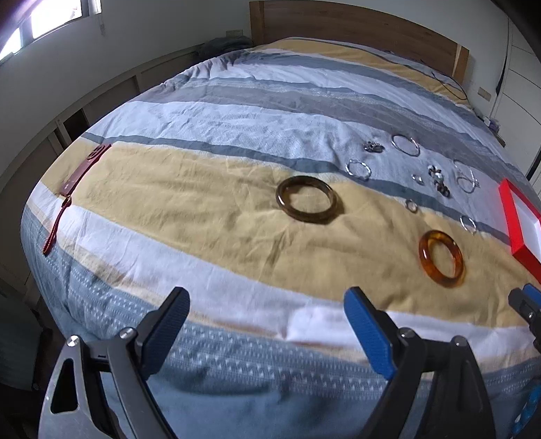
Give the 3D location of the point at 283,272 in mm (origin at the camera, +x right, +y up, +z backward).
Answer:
(13, -51, -201)

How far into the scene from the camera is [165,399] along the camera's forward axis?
0.369ft

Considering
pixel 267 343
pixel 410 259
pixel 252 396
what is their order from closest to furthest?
pixel 252 396 → pixel 267 343 → pixel 410 259

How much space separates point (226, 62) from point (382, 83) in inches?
29.46

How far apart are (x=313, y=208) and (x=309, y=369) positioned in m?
0.174

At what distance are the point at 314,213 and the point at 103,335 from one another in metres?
0.271

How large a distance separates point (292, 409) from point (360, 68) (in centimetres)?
129.6

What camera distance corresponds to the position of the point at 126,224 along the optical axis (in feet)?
0.758

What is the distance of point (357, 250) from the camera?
0.207 metres

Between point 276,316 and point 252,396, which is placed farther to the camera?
point 276,316

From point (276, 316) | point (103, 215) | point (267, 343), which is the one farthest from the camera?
point (103, 215)

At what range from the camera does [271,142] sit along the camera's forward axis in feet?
1.103

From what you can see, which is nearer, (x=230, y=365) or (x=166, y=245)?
(x=230, y=365)

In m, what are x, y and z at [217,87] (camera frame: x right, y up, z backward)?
(-0.161, 0.414, -0.560)

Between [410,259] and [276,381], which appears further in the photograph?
[410,259]

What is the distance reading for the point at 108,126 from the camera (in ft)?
1.423

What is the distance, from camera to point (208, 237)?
0.226 m

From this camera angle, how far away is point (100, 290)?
0.167 meters

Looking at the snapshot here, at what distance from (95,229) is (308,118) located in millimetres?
424

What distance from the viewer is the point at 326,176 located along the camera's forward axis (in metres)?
0.283

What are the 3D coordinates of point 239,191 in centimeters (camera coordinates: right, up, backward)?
(-3.9, 3.6, -26.7)

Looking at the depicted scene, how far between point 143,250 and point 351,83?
0.790 m

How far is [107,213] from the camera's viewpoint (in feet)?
0.789
